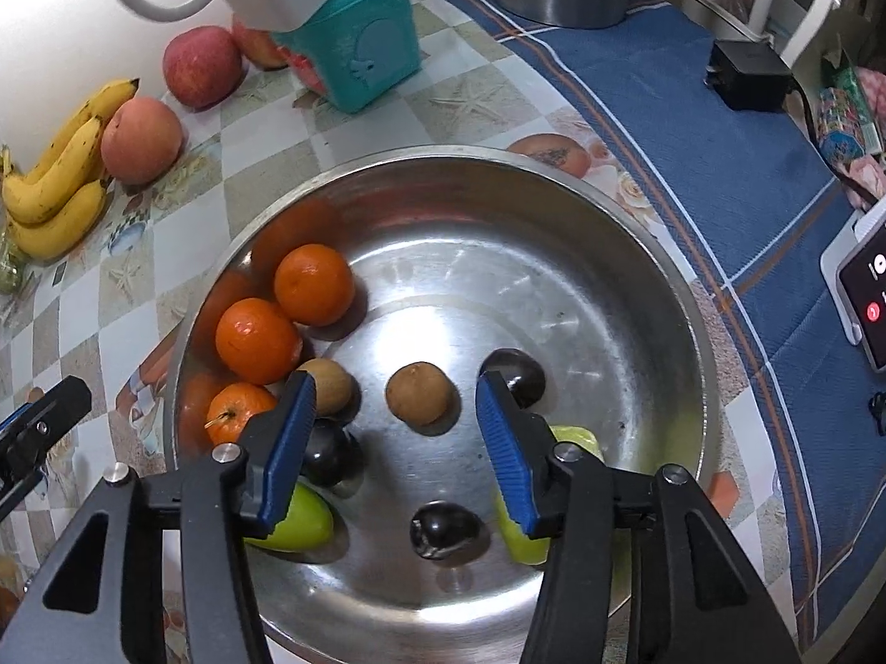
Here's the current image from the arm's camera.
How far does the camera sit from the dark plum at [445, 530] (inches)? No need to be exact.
5
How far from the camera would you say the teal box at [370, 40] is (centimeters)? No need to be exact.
19
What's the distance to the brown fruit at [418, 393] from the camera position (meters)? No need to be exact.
0.14
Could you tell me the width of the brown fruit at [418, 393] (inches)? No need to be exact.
1
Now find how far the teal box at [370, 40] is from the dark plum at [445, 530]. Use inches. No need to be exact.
10
